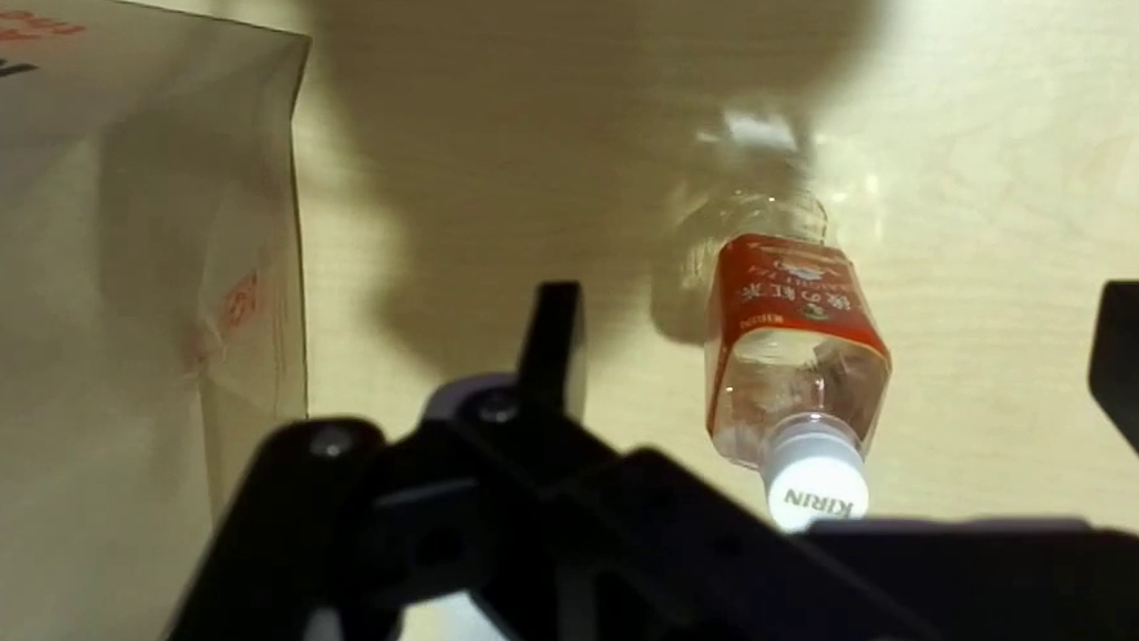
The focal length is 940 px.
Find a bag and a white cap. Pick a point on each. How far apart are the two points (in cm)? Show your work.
Bag: at (46, 304), depth: about 28.6 cm
White cap: at (817, 482), depth: about 28.2 cm
Difference in the image plane: about 23.9 cm
Depth difference = 28.6 - 28.2 = 0.4 cm
Total distance = sqrt(difference in the image plane^2 + depth difference^2) = sqrt(23.9^2 + 0.4^2) = 23.9 cm
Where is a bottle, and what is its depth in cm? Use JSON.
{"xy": [796, 357], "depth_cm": 32.5}
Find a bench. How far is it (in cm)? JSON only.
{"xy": [1062, 151], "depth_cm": 45.9}
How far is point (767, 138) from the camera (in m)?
0.463
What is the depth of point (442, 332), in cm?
50.5
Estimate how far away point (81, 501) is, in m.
0.317
